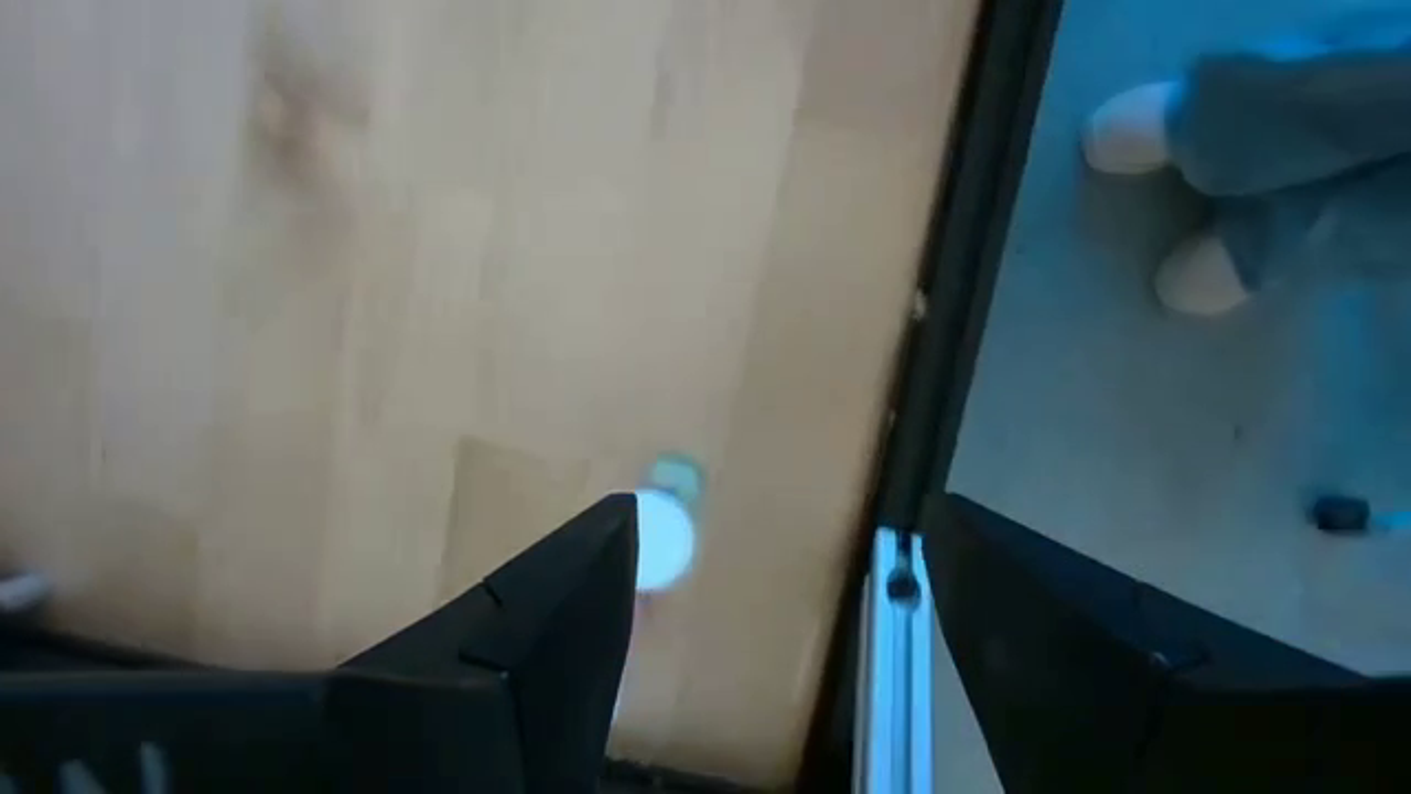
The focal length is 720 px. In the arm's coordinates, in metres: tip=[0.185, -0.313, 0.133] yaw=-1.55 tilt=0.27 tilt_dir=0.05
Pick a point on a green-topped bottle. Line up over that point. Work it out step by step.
Green-topped bottle: at (662, 530)
Spot straight below the gripper: (746, 425)
Gap right in the picture ≈ -0.025 m
Gap up in the picture ≈ -0.023 m
Picture right, in the arm's axes = (cos(yaw), sin(yaw)) = (cos(-1.55), sin(-1.55)) = (0.021, -1.000)
Picture up, in the arm's axes = (-sin(yaw), cos(yaw)) = (1.000, 0.021)
Move = gap right · picture right + gap up · picture up = -0.025 · (0.021, -1.000) + (-0.023) · (1.000, 0.021) = (-0.024, 0.025) m
New position = tip + move = (0.185, -0.313) + (-0.024, 0.025) = (0.161, -0.288) m
Length of the move = √((-0.024)² + 0.025²) = 0.035 m
Already lined up (within 0.02 m)? 0.035 ≥ 0.02, so no
